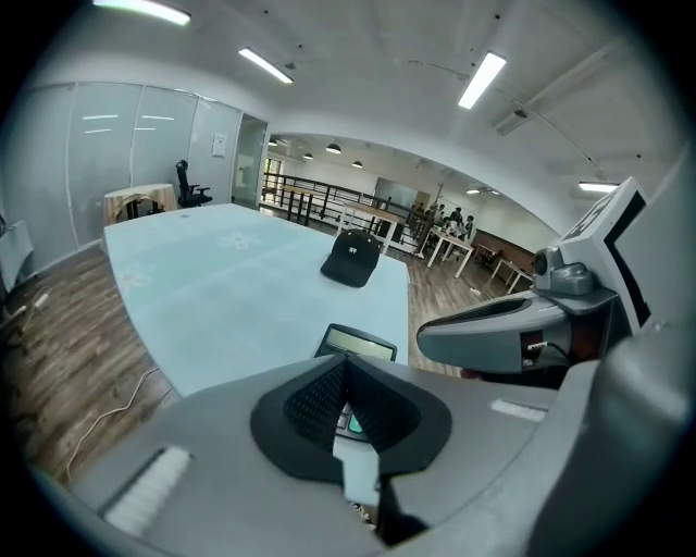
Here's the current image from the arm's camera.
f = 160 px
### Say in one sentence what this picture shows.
A gripper reaches over a calculator on a pale table, with a dark cap lying further back in a large office-like room.

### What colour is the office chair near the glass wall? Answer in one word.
Black

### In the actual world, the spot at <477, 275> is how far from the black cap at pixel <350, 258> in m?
About 5.04 meters, straight-line.

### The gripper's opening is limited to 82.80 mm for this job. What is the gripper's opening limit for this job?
The gripper's opening is limited to 82.80 mm.

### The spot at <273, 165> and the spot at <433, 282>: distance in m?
Just about 6.28 meters.

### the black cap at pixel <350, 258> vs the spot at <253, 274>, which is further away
My answer is the black cap at pixel <350, 258>.

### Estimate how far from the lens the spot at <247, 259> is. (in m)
About 0.42 meters.

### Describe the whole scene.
A wide fisheye view shows a large indoor room with a wood-look floor, bright ceiling lights and frosted panels along the left. A pale table in the foreground holds a dark cap and a calculator, with grey gripper parts in front. More tables, a railing and a few people can be seen in the background.

